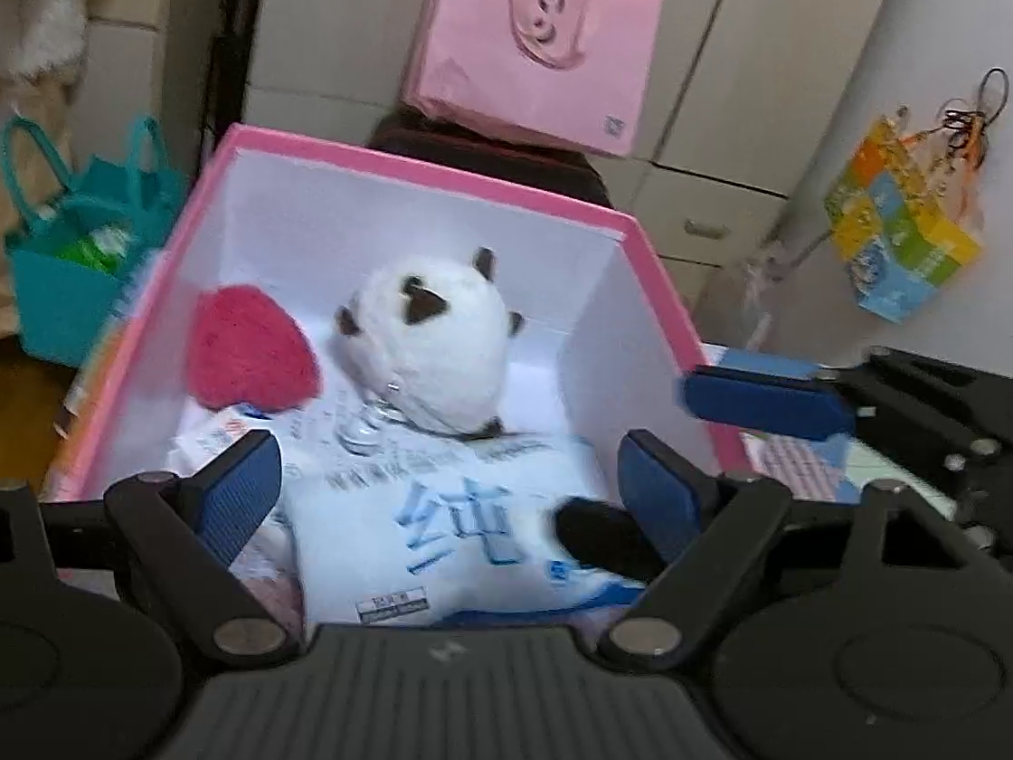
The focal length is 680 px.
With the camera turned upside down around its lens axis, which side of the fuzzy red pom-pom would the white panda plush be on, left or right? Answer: left
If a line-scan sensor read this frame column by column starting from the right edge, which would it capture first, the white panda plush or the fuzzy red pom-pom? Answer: the white panda plush
